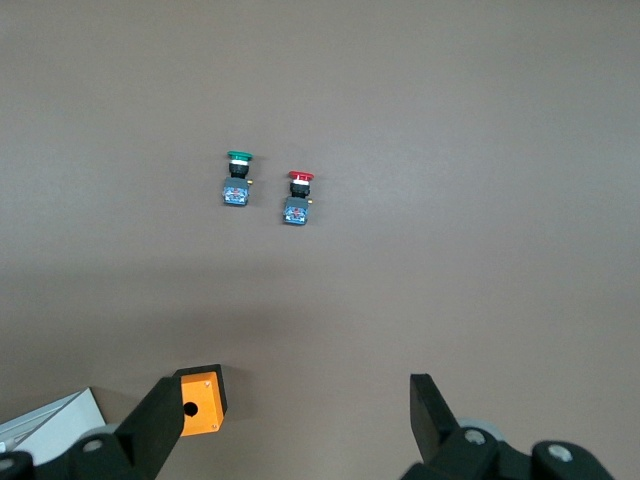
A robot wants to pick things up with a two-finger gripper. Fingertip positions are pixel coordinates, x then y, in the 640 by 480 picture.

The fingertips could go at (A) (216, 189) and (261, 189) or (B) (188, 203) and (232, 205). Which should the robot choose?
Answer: A

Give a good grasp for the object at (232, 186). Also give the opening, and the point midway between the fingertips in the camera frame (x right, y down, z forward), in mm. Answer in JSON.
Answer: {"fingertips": [[221, 190], [256, 192]], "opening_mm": 54, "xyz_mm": [-128, -77, 592]}

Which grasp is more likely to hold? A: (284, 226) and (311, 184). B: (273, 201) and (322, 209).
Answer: B

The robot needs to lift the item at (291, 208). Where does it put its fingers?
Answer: [[281, 195], [317, 200]]

